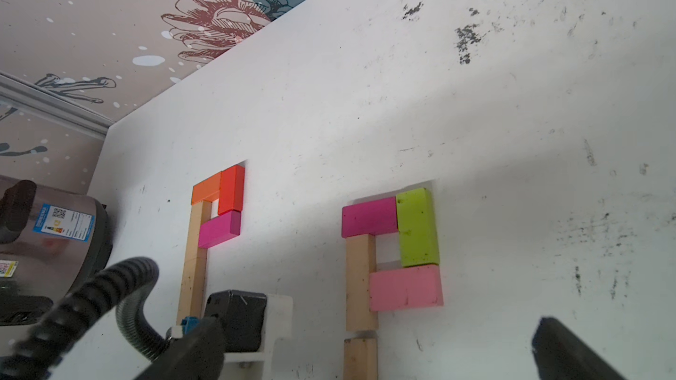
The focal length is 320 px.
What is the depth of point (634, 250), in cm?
21.1
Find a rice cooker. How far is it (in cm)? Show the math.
Pixel: (18, 236)
Edge pixels: (20, 180), (20, 324)
Size in pixels = 324 − 180 = 144 px
Real size ≈ 20.3 cm
Depth = focal length × real size / size in pixels = 320 × 20.3 / 144 = 45.1 cm
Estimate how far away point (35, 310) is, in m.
0.47
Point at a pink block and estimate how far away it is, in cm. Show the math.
Pixel: (407, 287)
Edge pixels: (369, 291), (441, 284)
Size in pixels = √((441 − 369)² + (291 − 284)²) = 72 px
Real size ≈ 6.2 cm
Depth = focal length × real size / size in pixels = 320 × 6.2 / 72 = 27.6 cm
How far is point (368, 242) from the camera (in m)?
0.29
